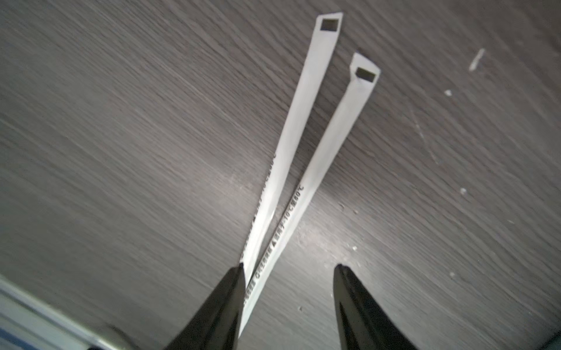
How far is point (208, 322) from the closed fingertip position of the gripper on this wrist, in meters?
0.040

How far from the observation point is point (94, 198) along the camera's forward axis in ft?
0.457

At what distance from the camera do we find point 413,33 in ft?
0.320

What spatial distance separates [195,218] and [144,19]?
11.3 cm

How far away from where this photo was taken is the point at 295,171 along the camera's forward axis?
0.122m

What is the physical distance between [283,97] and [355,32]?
0.154 feet

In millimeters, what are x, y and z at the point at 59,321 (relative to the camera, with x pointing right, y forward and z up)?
(-206, 180, -131)

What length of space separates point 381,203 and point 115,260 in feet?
0.664

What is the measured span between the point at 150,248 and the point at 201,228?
0.046 m

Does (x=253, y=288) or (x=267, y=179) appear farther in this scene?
(x=253, y=288)

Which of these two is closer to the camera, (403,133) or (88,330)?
(403,133)

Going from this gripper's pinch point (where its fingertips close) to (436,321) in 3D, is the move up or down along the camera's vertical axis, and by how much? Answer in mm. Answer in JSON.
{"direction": "down", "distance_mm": 56}

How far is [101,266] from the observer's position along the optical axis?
0.157m

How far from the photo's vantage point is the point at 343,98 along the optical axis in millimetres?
108

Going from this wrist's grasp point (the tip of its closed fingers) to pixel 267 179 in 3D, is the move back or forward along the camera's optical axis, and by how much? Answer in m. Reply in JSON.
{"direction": "forward", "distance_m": 0.028}

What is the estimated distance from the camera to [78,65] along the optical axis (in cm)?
11.4

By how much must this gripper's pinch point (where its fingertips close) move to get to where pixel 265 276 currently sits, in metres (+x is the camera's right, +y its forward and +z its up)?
(-0.014, 0.050, -0.024)

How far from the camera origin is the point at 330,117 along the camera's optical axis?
0.112 m

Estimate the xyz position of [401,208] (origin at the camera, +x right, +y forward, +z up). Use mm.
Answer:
(74, 123, -23)

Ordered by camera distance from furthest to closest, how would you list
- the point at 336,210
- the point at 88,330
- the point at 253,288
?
the point at 88,330, the point at 253,288, the point at 336,210

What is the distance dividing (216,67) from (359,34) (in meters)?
0.077

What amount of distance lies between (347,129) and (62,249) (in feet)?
0.759

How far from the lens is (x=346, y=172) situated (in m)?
0.120

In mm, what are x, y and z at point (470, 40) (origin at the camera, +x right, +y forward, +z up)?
(92, 97, 60)

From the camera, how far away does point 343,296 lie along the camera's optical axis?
0.076 meters

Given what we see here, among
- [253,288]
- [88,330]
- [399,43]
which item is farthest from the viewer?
[88,330]

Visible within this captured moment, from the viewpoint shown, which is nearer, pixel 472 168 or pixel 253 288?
pixel 472 168
